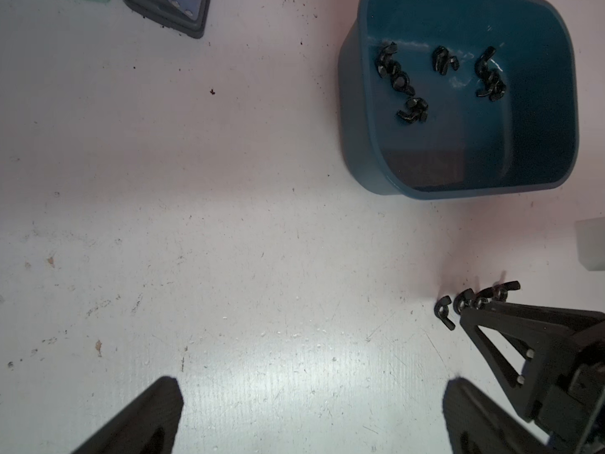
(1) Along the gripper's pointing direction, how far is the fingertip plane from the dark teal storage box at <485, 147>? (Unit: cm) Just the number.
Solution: 26.8
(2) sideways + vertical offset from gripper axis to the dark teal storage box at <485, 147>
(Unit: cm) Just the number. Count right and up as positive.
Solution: [+20.2, +2.8]
